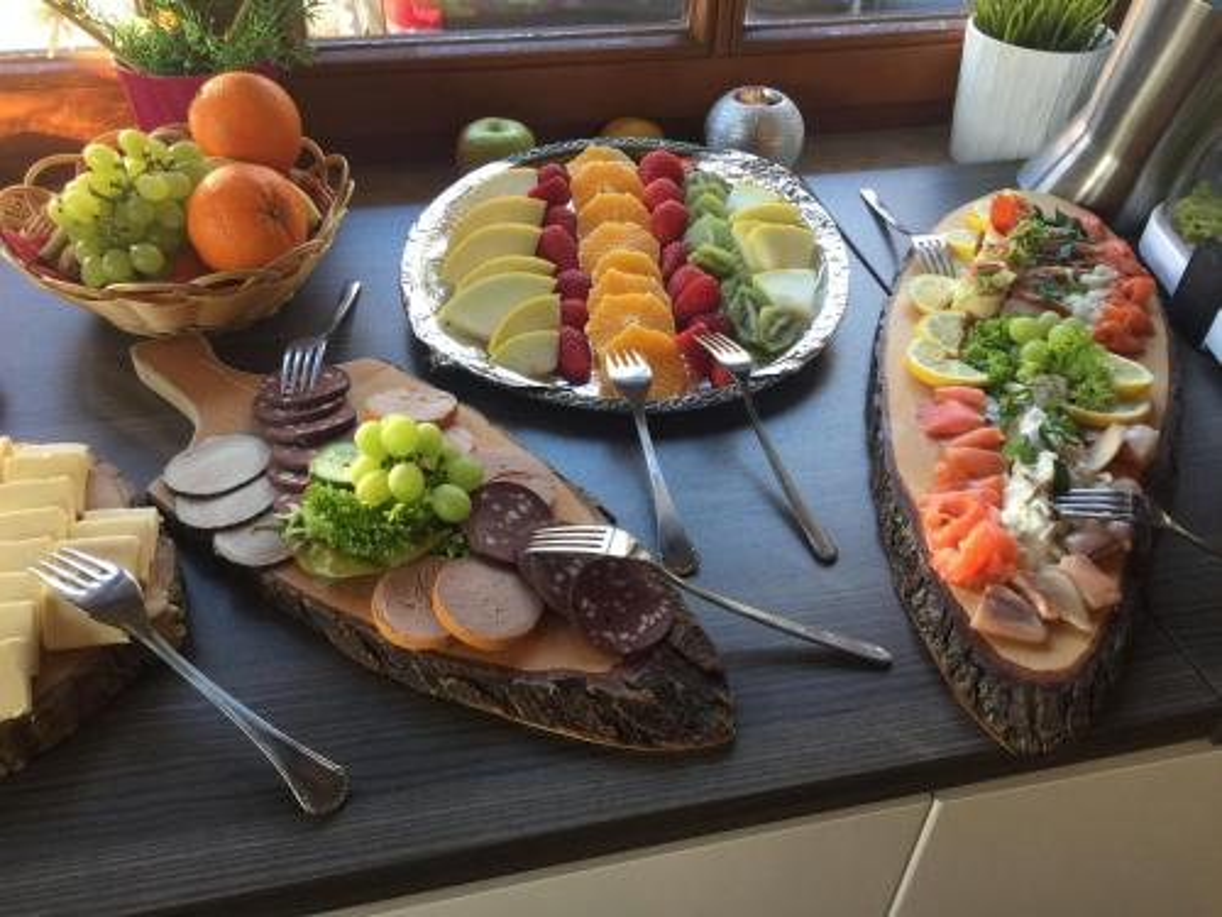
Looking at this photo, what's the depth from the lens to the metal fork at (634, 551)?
0.877 m
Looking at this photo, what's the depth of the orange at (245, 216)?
1.014 m
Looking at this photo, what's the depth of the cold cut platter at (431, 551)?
0.909 m
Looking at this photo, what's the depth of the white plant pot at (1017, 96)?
1.321 m
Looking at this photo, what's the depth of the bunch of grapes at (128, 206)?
1.008 m
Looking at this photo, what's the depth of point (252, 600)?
0.923 m
